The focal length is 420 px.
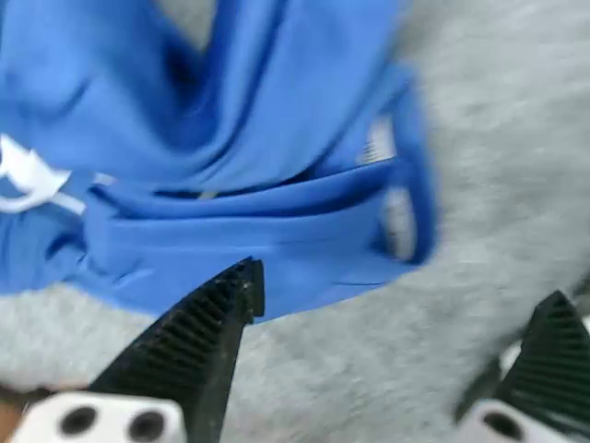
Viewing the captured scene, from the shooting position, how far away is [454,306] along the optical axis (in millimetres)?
198

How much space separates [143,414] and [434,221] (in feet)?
0.43

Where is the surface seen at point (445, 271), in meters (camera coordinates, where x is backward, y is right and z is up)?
(-0.187, 0.070, -0.025)

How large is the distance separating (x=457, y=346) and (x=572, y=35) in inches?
5.77

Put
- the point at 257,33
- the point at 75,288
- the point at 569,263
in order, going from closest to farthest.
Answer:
the point at 257,33 → the point at 569,263 → the point at 75,288

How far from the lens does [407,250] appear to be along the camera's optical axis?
18.1 cm

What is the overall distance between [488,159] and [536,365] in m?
0.09

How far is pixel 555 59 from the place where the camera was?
0.451 feet

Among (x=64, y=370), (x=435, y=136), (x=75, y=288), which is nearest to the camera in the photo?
(x=435, y=136)

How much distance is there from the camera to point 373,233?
17.3 cm

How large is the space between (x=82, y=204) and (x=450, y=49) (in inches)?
6.07

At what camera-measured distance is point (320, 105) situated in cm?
14.1

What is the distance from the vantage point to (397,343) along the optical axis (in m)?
0.21

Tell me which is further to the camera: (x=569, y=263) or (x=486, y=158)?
(x=569, y=263)

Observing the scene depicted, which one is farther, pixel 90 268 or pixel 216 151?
pixel 90 268

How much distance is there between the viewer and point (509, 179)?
0.528ft

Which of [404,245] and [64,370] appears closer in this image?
[404,245]

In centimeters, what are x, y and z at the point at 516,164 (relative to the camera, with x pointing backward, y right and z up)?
(-15.8, 8.5, 1.9)

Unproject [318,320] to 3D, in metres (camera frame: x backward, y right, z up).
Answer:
(-0.211, 0.015, -0.053)

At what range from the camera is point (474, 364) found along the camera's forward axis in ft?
0.71

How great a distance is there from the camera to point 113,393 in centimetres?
8.0

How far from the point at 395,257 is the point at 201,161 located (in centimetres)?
9.2

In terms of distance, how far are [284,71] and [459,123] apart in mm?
66
